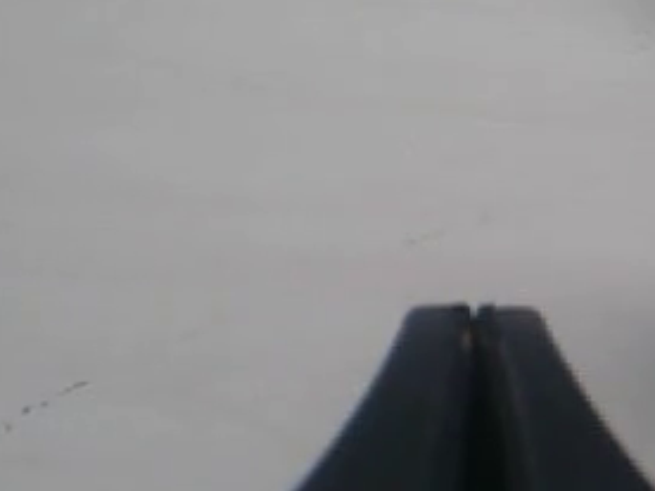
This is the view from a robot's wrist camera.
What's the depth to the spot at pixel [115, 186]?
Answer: 40.7 cm.
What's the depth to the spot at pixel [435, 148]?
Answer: 41.8 cm.
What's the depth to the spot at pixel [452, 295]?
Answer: 36.2 cm.
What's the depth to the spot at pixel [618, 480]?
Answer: 8.5 cm.
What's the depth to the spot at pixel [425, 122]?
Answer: 43.0 cm.
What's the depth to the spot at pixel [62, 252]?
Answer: 38.6 cm.
